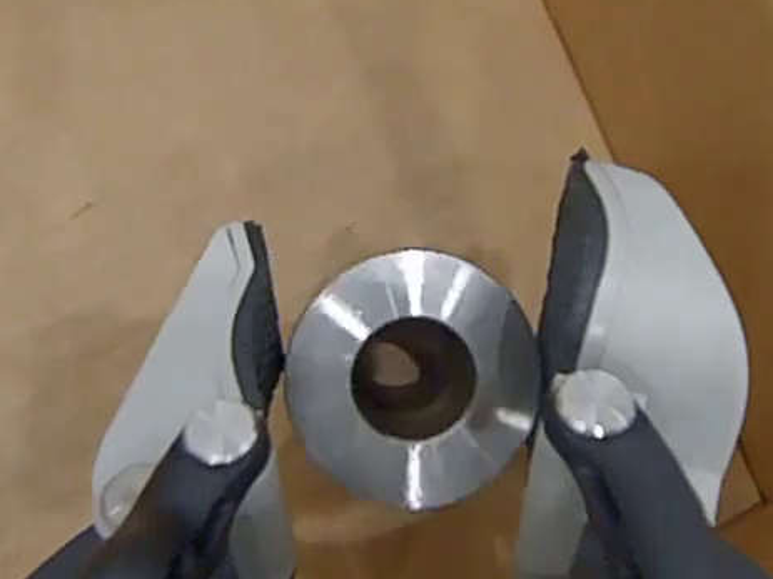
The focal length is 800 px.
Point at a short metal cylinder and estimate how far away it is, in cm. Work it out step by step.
Pixel: (409, 379)
Edge pixels: (329, 473), (498, 282)
Size in the image = √((498 − 329)² + (473 − 282)²) = 255 px
True size ≈ 3.7 cm
Depth = focal length × true size ÷ size in the image = 800 × 3.7 ÷ 255 = 11.6 cm
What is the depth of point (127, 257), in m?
0.165
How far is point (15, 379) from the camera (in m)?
0.161
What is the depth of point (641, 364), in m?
0.099
